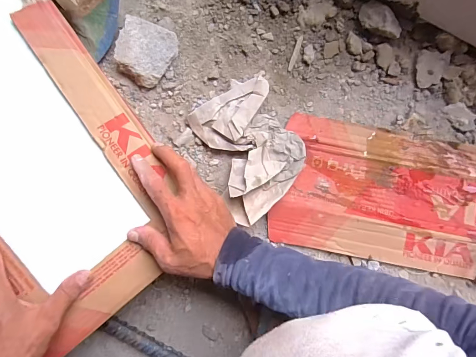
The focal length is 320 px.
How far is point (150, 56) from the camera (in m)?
0.472
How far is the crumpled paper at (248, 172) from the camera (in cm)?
47.6
